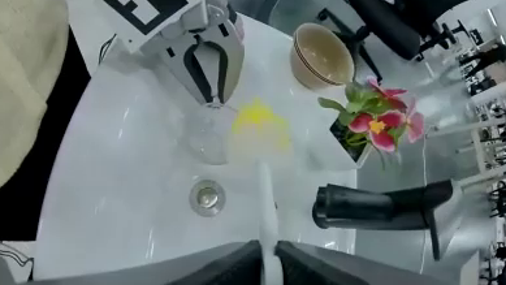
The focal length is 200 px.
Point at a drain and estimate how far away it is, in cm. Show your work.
Position in the image: (208, 197)
Opposite edges: (194, 185), (219, 210)
Size in the image = √((219 − 194)² + (210 − 185)²) = 35 px
True size ≈ 4.2 cm
Distance from the camera = focal length × true size ÷ size in the image = 200 × 4.2 ÷ 35 = 24.0 cm
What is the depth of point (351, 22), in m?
1.488
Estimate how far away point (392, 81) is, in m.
1.530
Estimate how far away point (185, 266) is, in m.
0.071
